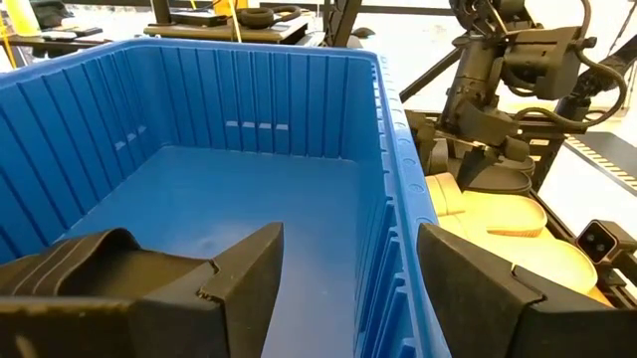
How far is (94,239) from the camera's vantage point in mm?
331

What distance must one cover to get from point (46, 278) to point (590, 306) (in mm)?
386

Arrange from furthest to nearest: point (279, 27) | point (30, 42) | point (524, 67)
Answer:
1. point (30, 42)
2. point (279, 27)
3. point (524, 67)

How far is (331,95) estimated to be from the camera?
482mm

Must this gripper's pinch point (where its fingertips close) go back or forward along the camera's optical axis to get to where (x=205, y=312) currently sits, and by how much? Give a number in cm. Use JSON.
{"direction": "back", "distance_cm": 5.7}

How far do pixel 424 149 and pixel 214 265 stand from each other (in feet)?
1.366

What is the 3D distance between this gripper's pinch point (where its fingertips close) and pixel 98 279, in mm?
325

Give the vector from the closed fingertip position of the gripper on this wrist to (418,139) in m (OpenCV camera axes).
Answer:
(0.121, -0.076, 0.324)

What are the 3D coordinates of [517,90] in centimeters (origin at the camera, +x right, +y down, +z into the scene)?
(24.7, -11.5, 40.2)

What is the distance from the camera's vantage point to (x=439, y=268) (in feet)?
0.290

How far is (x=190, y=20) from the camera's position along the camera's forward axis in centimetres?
106.1

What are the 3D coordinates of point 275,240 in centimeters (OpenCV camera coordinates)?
(-1.3, 1.6, 9.1)

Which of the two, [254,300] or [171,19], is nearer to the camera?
[254,300]

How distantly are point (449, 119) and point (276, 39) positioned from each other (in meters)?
0.711

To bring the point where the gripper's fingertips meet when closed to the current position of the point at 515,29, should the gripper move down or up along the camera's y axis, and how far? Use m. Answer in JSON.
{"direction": "up", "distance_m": 0.203}

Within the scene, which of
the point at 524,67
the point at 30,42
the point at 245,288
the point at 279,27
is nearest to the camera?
the point at 245,288

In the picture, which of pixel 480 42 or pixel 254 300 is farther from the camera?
pixel 480 42

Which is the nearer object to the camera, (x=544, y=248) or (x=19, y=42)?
(x=544, y=248)

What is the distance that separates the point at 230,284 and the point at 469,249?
0.058m

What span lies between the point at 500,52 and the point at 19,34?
2.487 metres

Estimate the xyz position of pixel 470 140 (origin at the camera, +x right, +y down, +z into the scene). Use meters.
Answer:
(0.199, -0.056, 0.430)

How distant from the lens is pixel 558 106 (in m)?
0.768

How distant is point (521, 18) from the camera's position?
0.393m

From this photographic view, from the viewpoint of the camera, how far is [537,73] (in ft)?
1.195

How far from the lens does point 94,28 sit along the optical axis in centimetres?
192.8

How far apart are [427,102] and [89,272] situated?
762 mm

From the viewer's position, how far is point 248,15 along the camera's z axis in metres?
0.982
